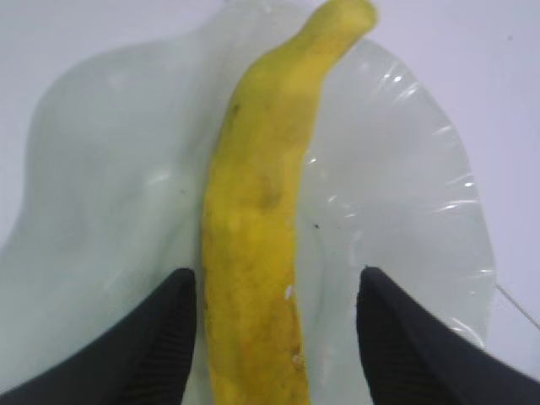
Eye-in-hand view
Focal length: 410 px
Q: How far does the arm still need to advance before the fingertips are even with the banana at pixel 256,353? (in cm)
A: Something like 2.2cm.
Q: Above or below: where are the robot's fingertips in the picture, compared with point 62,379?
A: The robot's fingertips appear above point 62,379 in the picture.
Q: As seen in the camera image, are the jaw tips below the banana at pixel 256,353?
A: No.
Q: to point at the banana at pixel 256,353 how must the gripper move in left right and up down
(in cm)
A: Move the gripper 0.8cm to the left and 4.0cm down.
